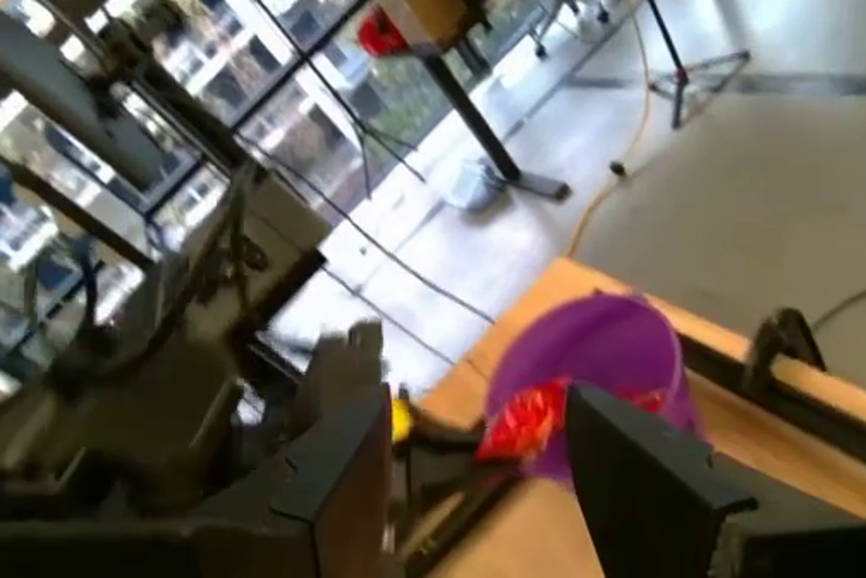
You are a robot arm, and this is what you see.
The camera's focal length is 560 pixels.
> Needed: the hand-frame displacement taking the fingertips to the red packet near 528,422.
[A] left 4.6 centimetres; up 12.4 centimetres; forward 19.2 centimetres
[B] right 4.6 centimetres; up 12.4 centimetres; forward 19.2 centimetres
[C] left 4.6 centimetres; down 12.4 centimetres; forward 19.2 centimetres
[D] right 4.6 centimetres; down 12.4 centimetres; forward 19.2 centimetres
D
